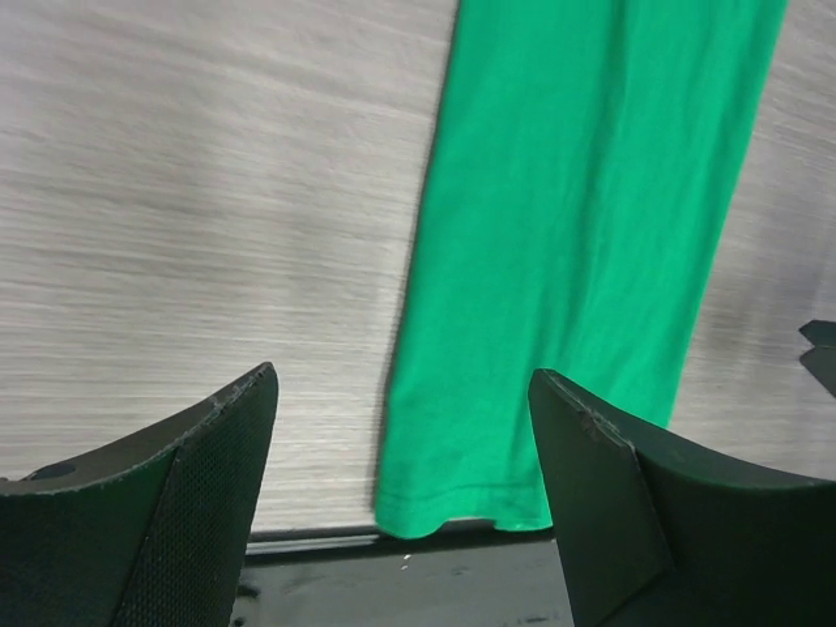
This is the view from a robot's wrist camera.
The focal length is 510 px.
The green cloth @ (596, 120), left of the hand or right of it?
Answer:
Easy: right.
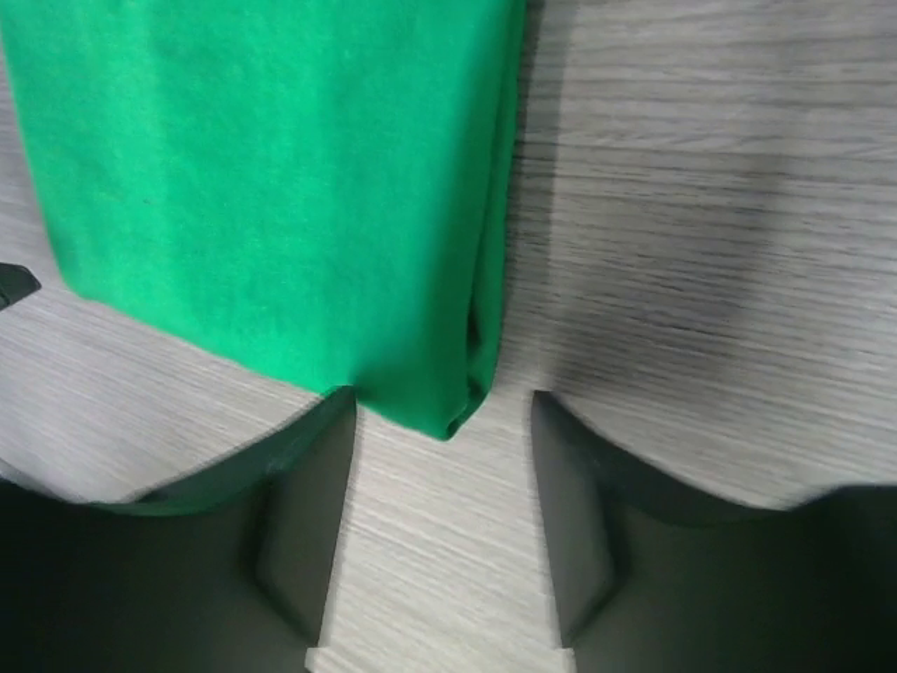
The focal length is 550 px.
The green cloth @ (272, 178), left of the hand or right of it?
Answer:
Easy: left.
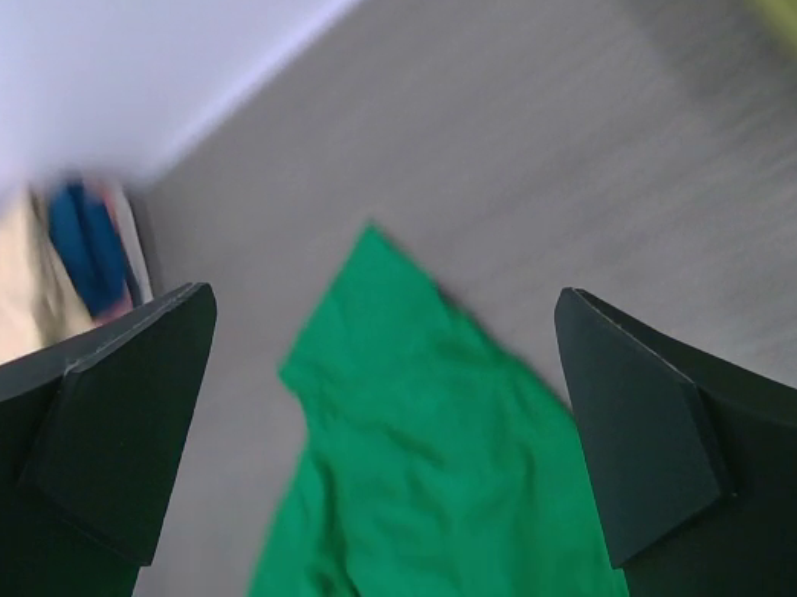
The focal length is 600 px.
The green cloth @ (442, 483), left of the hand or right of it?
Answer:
Easy: right.
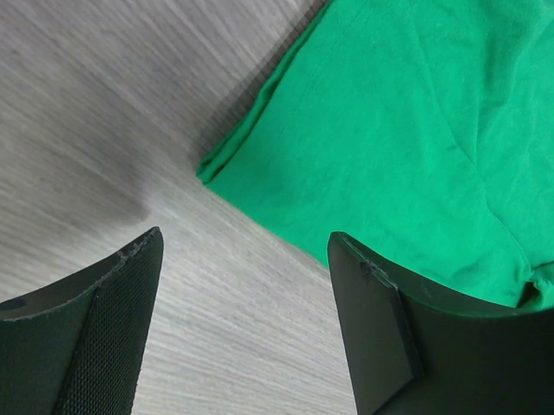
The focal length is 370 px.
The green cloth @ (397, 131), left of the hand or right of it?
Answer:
Easy: right.
